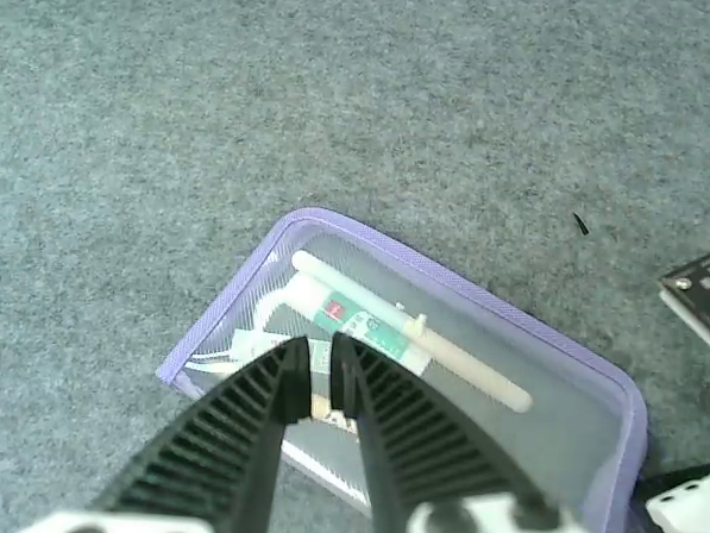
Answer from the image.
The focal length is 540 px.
is the pouch at (x=536, y=368) nearer to camera compared to the point at (x=507, y=144)
True or false? -> True.
Guess how far the green-labelled tube at (x=366, y=325) is from the lens. Report lengths in centimetres. -> 28.1 cm.
Depth reading at the point at (x=432, y=16), in centimetres? -> 37.0 cm.
Next, the distance between the point at (x=613, y=399) and the green-labelled tube at (x=366, y=325). Report lengths in centimetres. -> 12.7 cm.
How far is the point at (x=601, y=471) from where the picture was taken, in centimetres? -> 26.7 cm.
